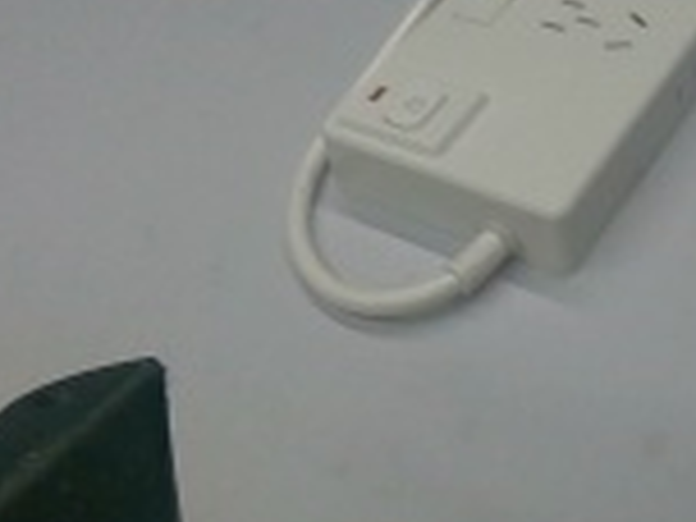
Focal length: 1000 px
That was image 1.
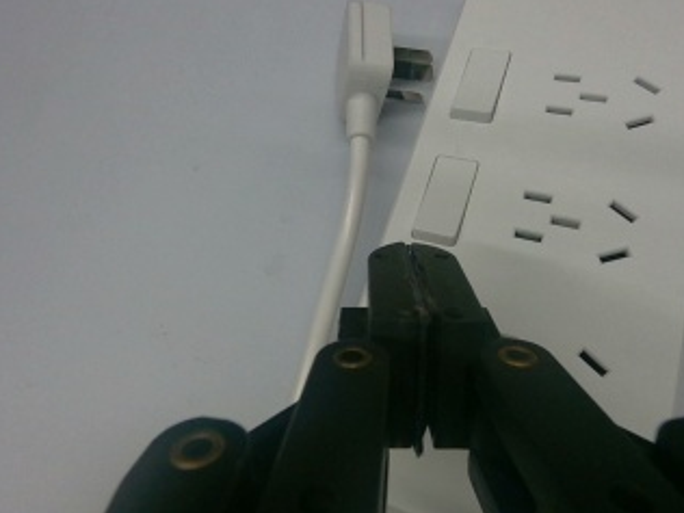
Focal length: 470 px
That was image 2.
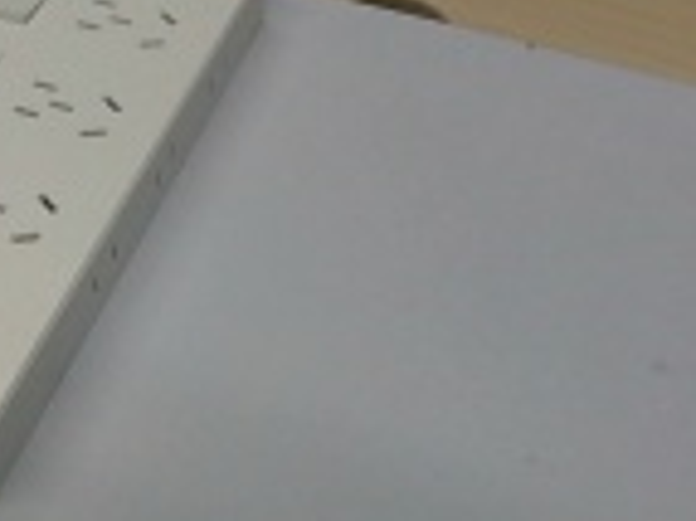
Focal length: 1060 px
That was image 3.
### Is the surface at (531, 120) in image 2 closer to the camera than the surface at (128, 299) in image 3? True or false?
True

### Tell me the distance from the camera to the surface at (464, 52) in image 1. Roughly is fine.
0.32 meters

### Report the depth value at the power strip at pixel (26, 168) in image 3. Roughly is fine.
0.30 meters

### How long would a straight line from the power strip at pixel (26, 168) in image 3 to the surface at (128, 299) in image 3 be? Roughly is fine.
0.05 meters

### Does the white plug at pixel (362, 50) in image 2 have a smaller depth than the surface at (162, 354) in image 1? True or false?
True

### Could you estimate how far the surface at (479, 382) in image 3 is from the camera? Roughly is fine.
0.31 meters

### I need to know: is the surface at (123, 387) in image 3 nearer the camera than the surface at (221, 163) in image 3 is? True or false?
True

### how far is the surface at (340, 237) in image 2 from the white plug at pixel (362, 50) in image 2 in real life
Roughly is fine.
0.07 meters

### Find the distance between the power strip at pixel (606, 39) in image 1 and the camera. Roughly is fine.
0.30 meters

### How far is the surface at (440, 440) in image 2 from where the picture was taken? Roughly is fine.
0.07 meters

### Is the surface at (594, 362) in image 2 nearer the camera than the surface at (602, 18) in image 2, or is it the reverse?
The surface at (594, 362) in image 2

